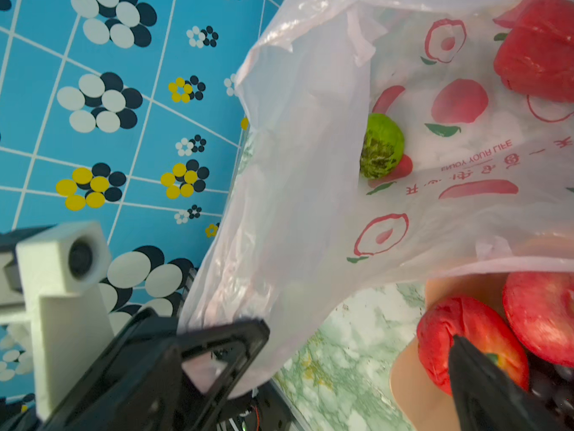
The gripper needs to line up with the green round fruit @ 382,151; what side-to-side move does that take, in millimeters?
Roughly 80 mm to the right.
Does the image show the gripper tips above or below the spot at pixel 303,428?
The gripper tips appear above the spot at pixel 303,428 in the image.
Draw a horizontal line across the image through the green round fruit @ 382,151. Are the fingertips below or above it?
The fingertips appear below the green round fruit @ 382,151 in the image.
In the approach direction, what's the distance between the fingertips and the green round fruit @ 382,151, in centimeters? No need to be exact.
24 cm ahead.
